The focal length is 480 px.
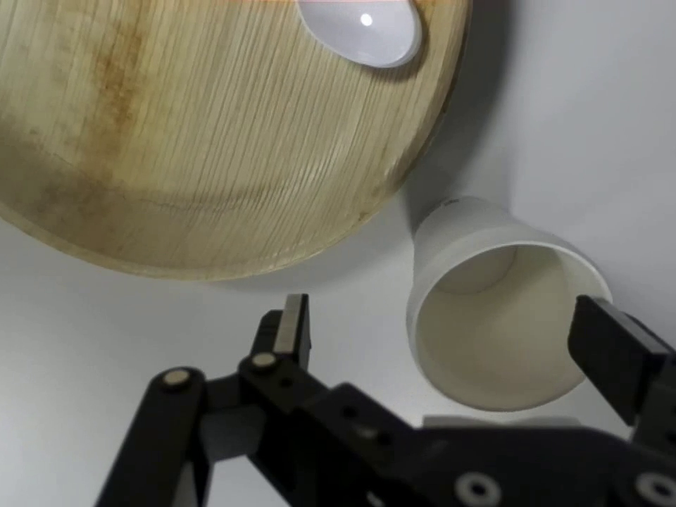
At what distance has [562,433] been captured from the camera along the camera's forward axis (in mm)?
85

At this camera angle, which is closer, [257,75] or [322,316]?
[257,75]

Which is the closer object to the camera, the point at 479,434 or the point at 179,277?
the point at 479,434

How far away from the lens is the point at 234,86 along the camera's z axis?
228mm

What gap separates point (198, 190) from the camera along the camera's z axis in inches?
9.77

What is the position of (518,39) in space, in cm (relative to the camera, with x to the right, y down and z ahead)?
(8.9, -10.6, 23.6)

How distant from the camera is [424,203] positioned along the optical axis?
0.27 m

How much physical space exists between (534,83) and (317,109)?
112 millimetres

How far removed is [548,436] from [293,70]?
0.19 m

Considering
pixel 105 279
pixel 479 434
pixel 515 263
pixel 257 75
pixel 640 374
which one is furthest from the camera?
pixel 105 279

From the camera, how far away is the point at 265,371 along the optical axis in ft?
0.36

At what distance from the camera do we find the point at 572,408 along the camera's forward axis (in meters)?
0.33

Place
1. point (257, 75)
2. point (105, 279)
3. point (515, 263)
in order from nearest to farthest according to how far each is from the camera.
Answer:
point (257, 75) → point (515, 263) → point (105, 279)

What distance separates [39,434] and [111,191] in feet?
0.71

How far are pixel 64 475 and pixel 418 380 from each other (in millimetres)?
277

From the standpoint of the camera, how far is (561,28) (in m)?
0.23

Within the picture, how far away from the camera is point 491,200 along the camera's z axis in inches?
10.58

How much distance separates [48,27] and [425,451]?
0.24 metres

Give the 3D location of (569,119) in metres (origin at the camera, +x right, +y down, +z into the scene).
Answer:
(0.121, -0.070, 0.251)

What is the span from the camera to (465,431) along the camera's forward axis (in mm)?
84

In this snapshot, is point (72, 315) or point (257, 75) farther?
point (72, 315)

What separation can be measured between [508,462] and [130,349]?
29.2 centimetres

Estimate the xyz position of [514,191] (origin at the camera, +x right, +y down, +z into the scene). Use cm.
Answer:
(9.8, -3.5, 26.7)
